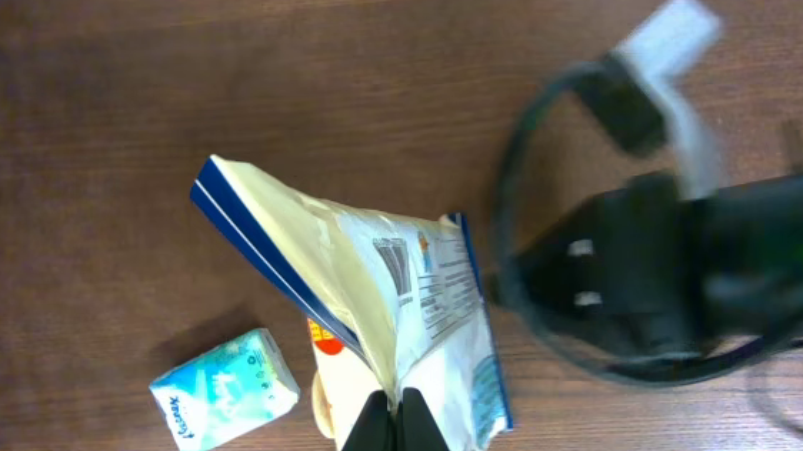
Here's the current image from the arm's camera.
The real-world width of the teal packet at (232, 390) is close to 2.1 inches.
The physical length of the teal packet at (232, 390) comes to roughly 2.9 inches.
Seen from the camera, the teal packet at (232, 390) lies at a depth of 10.7 inches.
